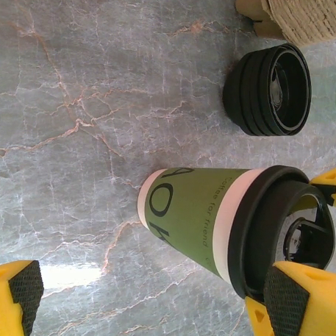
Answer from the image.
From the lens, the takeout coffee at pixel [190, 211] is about 0.193 m away.
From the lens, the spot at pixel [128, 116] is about 0.238 m away.
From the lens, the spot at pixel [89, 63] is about 0.210 m away.
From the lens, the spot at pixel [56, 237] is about 0.208 m away.
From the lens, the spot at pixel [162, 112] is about 0.260 m away.
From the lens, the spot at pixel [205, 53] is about 0.288 m away.
